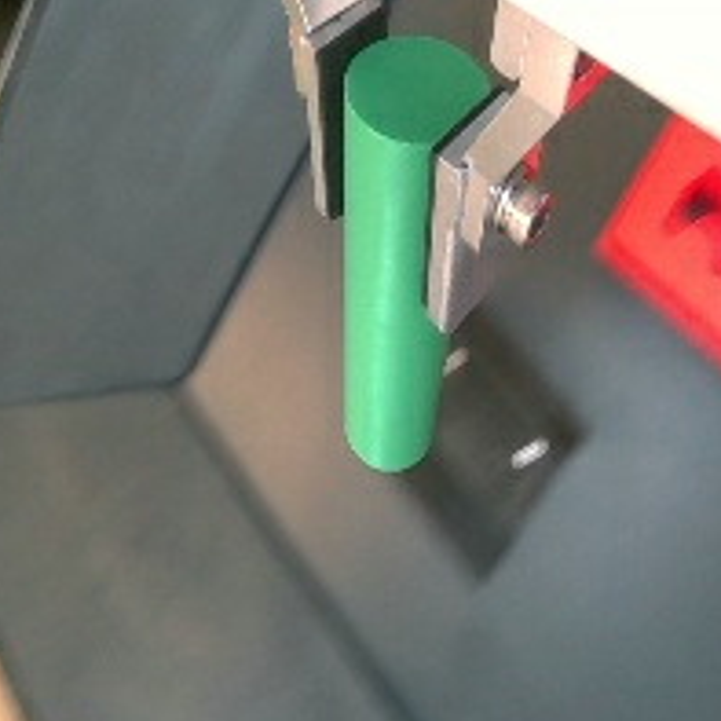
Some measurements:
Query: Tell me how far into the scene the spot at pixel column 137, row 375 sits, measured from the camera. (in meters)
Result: The spot at pixel column 137, row 375 sits about 0.536 meters away.
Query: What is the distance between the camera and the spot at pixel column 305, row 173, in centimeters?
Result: I'd say 49.2 centimeters.
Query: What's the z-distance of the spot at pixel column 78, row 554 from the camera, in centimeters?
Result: About 47.6 centimeters.
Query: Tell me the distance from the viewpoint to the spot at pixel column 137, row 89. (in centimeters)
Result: Close to 44.6 centimeters.
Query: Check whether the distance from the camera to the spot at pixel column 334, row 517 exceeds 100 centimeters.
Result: no
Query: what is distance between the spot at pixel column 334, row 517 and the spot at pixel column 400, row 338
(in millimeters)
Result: Approximately 351 millimeters.
